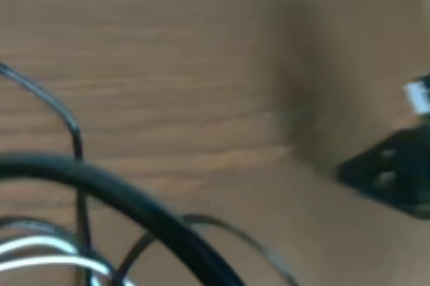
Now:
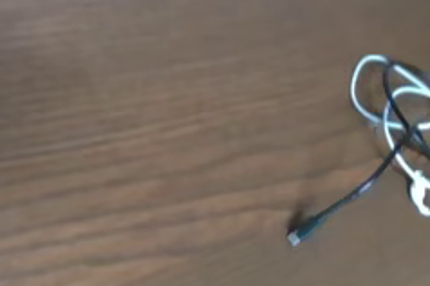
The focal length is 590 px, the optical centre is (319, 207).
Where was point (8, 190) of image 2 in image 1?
out of view
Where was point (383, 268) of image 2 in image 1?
[268, 247]
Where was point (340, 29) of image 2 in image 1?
[244, 24]
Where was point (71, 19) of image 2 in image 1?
out of view
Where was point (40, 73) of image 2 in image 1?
out of view
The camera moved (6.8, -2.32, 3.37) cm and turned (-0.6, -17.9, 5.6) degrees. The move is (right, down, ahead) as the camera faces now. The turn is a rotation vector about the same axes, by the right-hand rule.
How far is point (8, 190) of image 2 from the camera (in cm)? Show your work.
Same point in image 1: out of view, so can't triangulate
Depth by eye ≈ 32.3 cm
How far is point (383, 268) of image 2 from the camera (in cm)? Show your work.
Same point in image 1: (268, 247)
Lens distortion: small
Corrected for the turn = (268, 247) rotated by (0.6, 17.9, -5.6) degrees = (458, 237)
Parallax in x = 458 − 383 = 75 px
Pixels from centre = 458 − 319 = 139 px
Depth = (focal length × move right − pixels from centre × move ahead) / parallax = (590 × 6.8 − 139 × 3.37) / 75 = (4012 − 468.43) / 75 = 3543.57 / 75 = 47.2 cm
